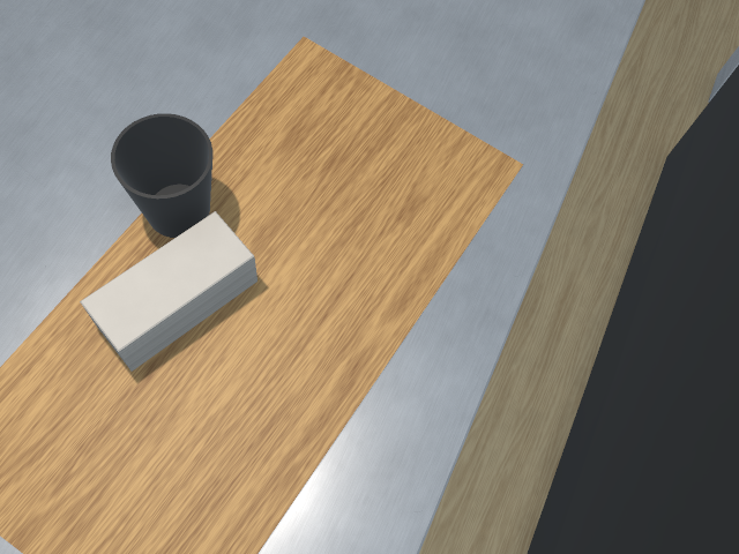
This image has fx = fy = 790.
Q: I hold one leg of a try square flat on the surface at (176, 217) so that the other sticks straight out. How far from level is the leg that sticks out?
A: Around 8 degrees
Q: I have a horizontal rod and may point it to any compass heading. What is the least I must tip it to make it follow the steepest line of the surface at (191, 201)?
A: Around 82 degrees
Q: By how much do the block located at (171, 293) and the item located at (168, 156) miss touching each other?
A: Around 0.5 inches
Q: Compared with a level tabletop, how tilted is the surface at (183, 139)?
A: Around 82 degrees
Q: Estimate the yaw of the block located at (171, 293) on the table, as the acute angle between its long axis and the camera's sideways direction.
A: Around 41 degrees
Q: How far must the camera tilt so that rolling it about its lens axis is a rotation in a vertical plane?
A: Around 66 degrees
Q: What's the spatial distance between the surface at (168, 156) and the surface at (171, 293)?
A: Around 5.2 inches
